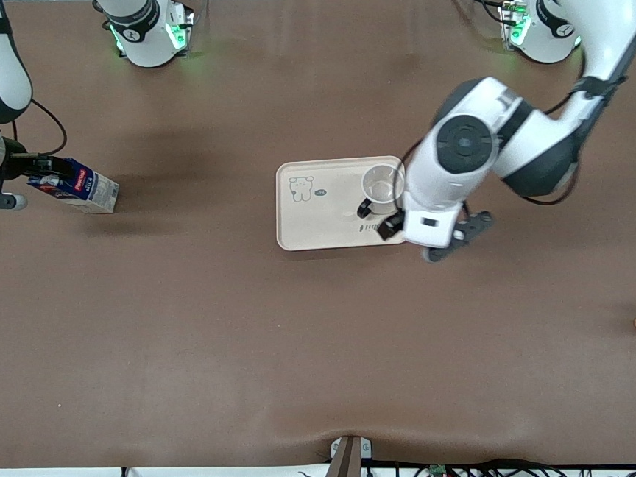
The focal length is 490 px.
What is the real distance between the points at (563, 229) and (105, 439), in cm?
107.2
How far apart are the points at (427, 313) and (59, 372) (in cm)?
78.4
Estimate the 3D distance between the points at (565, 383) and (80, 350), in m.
1.016
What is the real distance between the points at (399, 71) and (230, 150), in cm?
47.9
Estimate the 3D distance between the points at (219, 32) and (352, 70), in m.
0.382
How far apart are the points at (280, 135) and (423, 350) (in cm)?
61.1
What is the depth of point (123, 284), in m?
1.084
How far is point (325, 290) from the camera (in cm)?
106.6
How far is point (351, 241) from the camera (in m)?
1.101
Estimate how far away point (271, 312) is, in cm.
105.4
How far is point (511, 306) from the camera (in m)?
1.045
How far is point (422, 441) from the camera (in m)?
0.945
